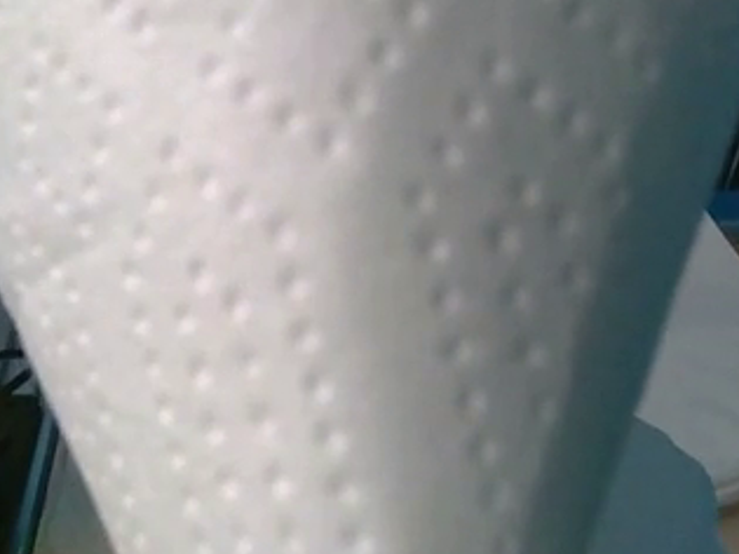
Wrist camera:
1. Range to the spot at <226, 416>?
about 5.2 centimeters
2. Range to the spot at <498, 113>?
about 4.8 centimeters
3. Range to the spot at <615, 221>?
about 5.1 centimeters
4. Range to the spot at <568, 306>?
about 5.2 centimeters
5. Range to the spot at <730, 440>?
about 57.5 centimeters
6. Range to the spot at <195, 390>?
about 5.3 centimeters
